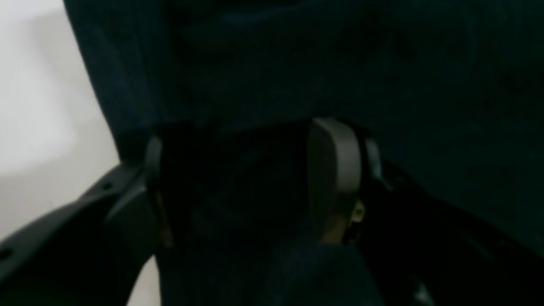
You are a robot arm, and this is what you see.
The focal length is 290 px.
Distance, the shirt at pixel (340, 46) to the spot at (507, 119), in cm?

8.0 centimetres

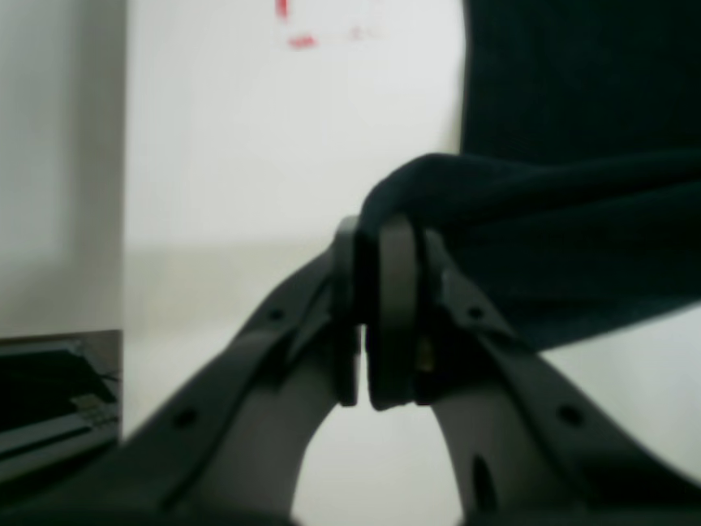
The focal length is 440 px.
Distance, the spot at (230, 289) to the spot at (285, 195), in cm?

8.8 centimetres

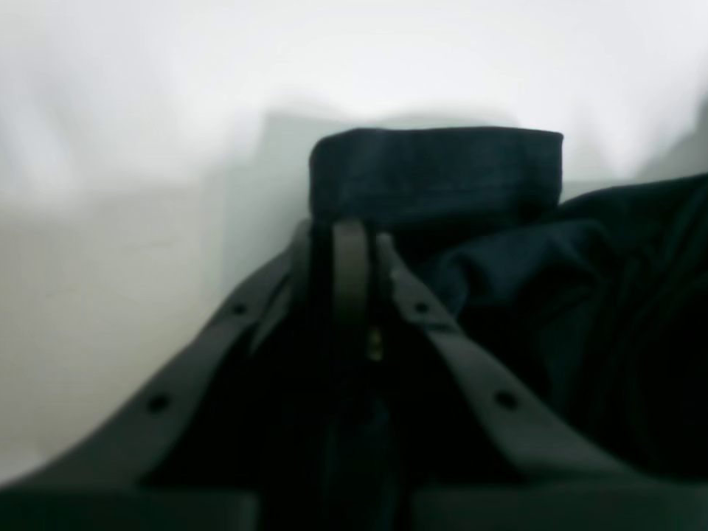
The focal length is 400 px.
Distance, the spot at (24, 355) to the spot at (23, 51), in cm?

7.6 centimetres

